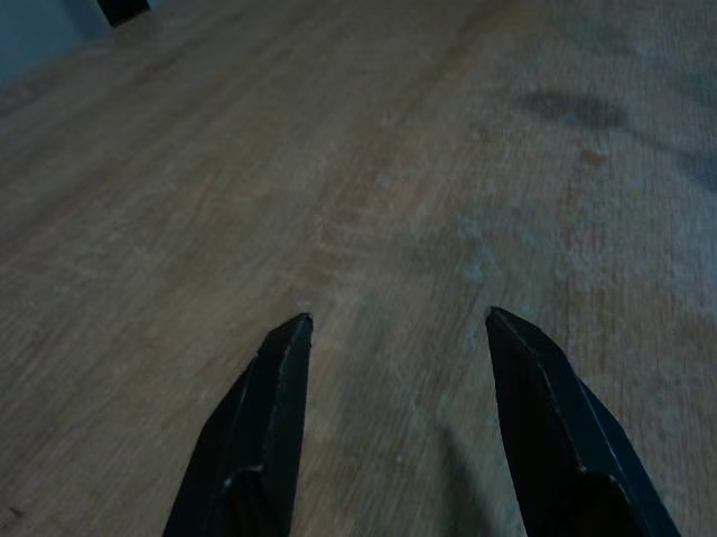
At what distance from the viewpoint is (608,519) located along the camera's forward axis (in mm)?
64

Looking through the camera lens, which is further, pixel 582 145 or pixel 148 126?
pixel 148 126

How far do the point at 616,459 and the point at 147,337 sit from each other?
18.0 centimetres

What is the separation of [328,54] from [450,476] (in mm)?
359

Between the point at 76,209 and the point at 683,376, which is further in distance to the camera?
the point at 76,209

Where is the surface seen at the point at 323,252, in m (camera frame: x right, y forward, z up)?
(-0.018, 0.216, 0.008)

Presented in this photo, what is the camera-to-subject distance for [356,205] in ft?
0.78

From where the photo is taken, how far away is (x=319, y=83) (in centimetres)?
35.4

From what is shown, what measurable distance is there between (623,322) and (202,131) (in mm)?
284

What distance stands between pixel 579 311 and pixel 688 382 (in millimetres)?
40

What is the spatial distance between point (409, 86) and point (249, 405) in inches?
11.85

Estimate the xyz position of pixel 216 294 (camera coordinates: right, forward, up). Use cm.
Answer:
(-6.5, 20.6, -1.2)

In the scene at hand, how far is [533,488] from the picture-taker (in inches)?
3.11

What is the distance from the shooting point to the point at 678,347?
0.16 m

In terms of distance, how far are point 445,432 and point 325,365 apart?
0.05 metres

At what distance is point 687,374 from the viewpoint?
0.15 m

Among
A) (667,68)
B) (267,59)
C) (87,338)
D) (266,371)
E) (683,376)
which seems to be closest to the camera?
(266,371)

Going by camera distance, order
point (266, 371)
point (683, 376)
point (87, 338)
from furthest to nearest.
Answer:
point (87, 338), point (683, 376), point (266, 371)

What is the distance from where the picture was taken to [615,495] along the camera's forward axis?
62mm

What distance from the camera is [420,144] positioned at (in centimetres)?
27.2

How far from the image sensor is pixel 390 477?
5.57 inches

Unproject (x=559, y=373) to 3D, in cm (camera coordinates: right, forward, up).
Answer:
(3.4, 8.0, -1.8)

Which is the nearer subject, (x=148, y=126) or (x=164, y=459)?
(x=164, y=459)
